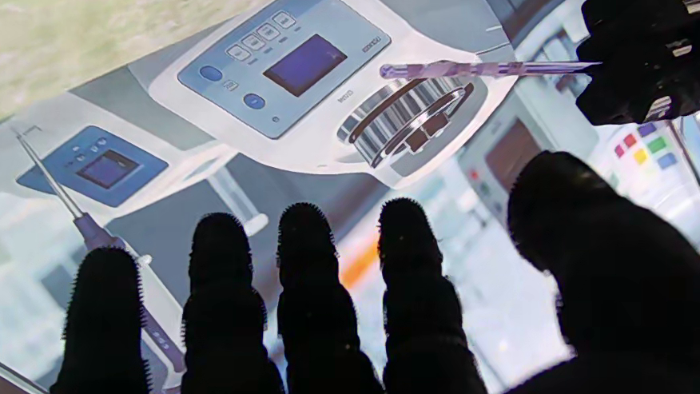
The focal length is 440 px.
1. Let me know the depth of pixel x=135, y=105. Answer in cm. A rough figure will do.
~54 cm.
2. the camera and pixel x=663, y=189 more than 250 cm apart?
No.
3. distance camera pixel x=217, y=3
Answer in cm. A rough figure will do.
~50 cm.
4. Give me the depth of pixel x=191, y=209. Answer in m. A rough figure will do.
~0.56 m.
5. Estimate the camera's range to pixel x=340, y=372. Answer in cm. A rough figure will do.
~10 cm.
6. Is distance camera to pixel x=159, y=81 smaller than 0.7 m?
Yes.
